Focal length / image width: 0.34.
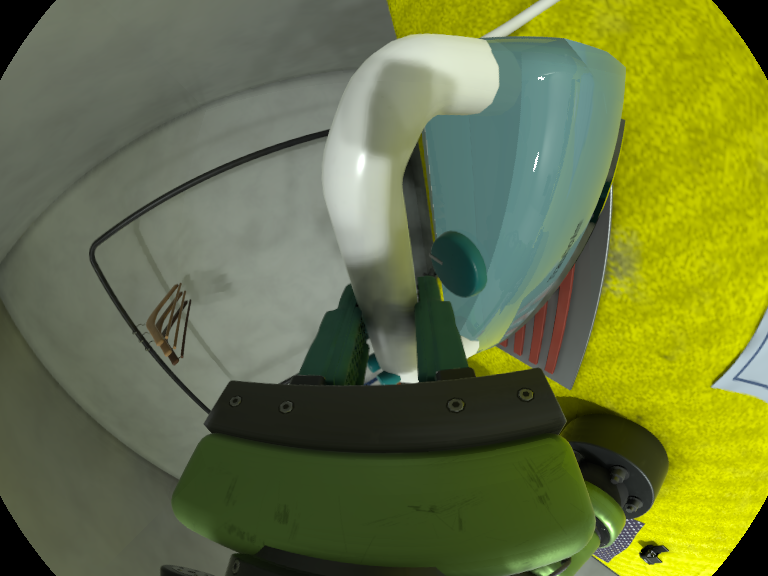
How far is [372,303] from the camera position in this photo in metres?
0.114

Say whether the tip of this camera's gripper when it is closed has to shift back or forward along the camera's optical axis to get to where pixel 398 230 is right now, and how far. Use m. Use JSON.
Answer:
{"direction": "back", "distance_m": 0.060}

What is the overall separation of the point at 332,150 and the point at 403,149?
2.2cm

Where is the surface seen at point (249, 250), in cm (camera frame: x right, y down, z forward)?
(-63.9, -17.8, 113.1)

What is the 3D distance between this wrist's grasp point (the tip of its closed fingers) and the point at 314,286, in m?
1.304

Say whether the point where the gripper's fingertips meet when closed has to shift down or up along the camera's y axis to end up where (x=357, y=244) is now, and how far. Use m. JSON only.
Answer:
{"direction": "up", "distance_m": 0.023}

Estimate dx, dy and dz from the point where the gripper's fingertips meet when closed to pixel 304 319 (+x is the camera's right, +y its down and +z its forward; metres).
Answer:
(-0.458, 0.172, 1.292)

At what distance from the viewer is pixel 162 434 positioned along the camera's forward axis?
3.722ft

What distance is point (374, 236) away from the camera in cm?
9.0

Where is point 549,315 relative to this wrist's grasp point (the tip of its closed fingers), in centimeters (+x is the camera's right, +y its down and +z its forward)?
(16.1, 2.0, 7.4)

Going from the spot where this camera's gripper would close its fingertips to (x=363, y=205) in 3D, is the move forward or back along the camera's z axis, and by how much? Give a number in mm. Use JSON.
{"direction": "back", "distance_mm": 72}

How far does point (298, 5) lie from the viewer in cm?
31.4

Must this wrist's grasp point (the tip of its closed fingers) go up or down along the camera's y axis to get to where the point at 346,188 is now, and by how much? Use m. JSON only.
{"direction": "up", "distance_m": 0.038}

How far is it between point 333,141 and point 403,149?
22mm

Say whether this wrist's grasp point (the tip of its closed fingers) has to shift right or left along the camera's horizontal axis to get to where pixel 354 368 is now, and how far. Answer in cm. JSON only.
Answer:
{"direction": "left", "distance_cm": 1.8}

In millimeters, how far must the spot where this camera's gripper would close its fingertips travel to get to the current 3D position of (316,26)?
803

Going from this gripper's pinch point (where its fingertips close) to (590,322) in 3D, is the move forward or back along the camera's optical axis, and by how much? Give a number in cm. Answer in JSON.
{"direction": "forward", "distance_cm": 3.1}

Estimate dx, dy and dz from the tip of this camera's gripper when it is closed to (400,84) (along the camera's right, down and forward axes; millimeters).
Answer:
(0, -67, -92)

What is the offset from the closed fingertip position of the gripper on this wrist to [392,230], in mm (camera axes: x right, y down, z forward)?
(-2, -27, -62)

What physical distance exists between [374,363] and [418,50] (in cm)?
16.6
